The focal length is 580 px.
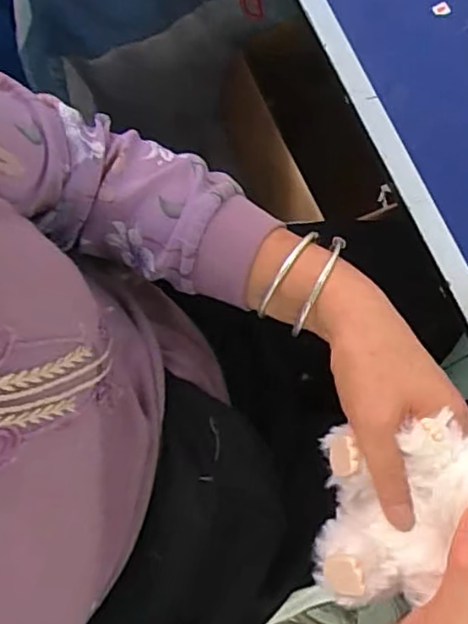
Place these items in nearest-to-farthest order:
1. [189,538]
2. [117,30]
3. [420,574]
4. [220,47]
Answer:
[420,574] → [189,538] → [117,30] → [220,47]

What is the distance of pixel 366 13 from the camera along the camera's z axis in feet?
1.401

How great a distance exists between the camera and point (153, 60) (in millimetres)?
693

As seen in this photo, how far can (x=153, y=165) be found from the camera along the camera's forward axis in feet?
1.288

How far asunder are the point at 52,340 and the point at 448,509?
0.211 meters

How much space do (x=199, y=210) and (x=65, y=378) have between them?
132mm

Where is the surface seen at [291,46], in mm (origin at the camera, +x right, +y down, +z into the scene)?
(83, -394, 820)

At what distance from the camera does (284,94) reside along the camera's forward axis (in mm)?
895

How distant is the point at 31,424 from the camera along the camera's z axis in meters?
0.288

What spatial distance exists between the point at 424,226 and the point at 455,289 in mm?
50

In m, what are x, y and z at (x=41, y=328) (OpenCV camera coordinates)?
(-0.090, 0.006, 0.300)

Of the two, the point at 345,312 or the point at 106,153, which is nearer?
the point at 345,312

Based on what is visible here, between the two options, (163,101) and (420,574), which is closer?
(420,574)

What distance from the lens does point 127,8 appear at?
0.568 metres

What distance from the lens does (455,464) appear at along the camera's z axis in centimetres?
29.5

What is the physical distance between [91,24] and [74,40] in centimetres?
3.5

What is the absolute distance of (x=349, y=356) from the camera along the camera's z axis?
1.046 feet

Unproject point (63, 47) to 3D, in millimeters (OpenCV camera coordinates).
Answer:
(-180, -284, 626)

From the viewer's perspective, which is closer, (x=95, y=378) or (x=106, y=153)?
(x=95, y=378)

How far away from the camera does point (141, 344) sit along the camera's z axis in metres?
0.422

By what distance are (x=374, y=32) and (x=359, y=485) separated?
0.333 metres

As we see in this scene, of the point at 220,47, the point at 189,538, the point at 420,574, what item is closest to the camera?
the point at 420,574

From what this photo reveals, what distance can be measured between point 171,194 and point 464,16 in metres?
0.271
